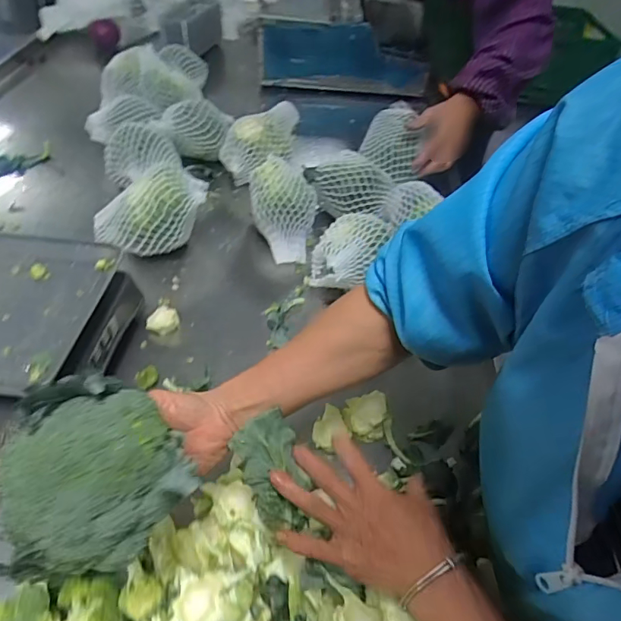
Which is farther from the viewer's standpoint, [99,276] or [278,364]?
[99,276]

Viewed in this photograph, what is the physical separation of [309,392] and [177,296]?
36.6cm

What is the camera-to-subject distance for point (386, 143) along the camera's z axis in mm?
903

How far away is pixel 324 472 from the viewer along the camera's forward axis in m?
0.430

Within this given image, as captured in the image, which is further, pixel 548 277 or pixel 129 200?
pixel 129 200

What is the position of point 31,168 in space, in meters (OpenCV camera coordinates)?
(-0.537, -0.272, 0.912)

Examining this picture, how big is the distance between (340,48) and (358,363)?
101.1 centimetres

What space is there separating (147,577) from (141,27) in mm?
1469

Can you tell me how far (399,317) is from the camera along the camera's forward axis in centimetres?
38.5

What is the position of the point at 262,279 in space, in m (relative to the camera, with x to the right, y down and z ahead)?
(-0.078, -0.050, 0.772)

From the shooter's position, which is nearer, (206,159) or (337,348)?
(337,348)

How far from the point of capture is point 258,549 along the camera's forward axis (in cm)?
43.1

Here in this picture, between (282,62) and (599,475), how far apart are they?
47.34 inches

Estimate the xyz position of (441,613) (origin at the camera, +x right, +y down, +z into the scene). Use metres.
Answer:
(0.090, 0.210, 0.328)

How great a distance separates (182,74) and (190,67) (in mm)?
43

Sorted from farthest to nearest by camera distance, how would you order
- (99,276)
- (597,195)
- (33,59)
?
(33,59), (99,276), (597,195)

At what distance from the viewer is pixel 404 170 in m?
0.908

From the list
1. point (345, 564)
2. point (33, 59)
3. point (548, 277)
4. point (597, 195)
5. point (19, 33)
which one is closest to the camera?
point (597, 195)

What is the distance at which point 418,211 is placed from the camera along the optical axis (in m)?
0.741

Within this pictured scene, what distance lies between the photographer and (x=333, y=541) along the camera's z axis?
0.393 m

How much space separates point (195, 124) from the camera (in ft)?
2.928

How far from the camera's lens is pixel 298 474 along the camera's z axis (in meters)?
0.446

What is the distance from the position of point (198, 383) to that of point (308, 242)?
13.15 inches
